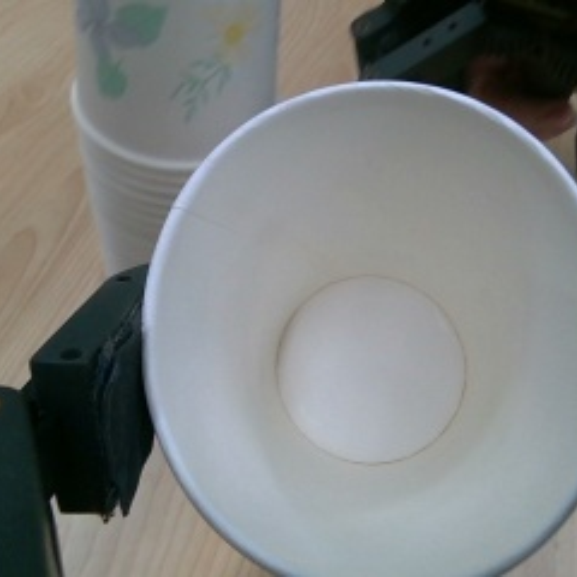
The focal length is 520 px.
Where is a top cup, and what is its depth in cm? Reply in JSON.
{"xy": [174, 54], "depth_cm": 14.4}
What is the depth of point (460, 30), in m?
0.18
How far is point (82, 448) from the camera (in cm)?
7.3
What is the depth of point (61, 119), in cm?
30.6
